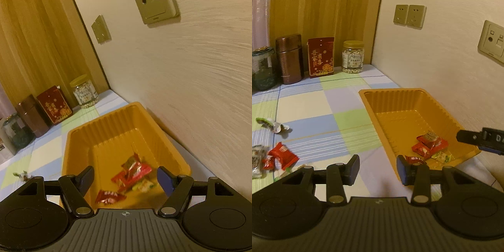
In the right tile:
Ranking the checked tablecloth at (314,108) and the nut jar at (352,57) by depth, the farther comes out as the nut jar.
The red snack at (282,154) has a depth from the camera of 9.4 in.
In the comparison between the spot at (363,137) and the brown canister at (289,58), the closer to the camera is the spot at (363,137).
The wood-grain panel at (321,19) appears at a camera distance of 17.9 in.
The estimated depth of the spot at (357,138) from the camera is 13.1 in.
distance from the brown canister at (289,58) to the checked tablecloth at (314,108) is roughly 9.9 in
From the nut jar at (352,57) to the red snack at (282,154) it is 18.6 in.
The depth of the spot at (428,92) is 17.5 in.
